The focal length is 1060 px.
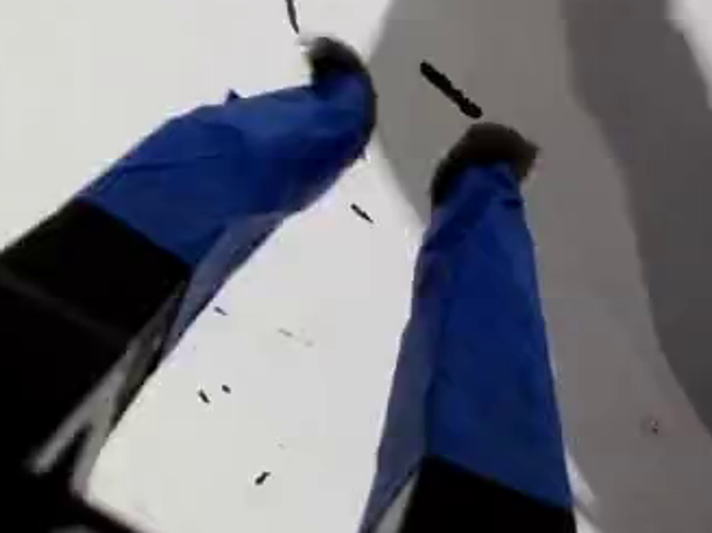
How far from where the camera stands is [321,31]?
22.3cm

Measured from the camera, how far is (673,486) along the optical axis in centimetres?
21.3

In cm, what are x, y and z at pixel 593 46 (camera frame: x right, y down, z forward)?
(4.3, -4.0, 19.1)

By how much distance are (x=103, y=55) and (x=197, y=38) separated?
1.18 inches

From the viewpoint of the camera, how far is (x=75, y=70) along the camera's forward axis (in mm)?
266

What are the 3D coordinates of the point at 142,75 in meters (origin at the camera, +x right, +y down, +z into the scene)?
(-0.050, -0.045, 0.254)

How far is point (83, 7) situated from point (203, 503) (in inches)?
5.25

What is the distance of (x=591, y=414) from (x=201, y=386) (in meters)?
0.108

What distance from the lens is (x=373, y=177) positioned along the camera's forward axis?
22.9cm

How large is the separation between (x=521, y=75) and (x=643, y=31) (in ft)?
0.084

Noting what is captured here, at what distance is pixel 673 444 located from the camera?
0.210 metres

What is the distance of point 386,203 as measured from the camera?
0.230m

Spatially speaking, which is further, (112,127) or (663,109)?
(112,127)

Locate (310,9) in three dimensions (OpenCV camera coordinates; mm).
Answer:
(-10, -54, 223)

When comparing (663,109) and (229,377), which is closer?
(663,109)

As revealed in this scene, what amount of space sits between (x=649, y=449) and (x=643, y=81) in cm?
7.5

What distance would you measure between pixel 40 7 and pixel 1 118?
0.118ft

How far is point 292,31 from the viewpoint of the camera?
0.227 m

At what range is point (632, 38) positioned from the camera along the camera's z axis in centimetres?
18.7

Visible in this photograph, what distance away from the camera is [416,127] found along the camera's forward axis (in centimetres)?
21.9
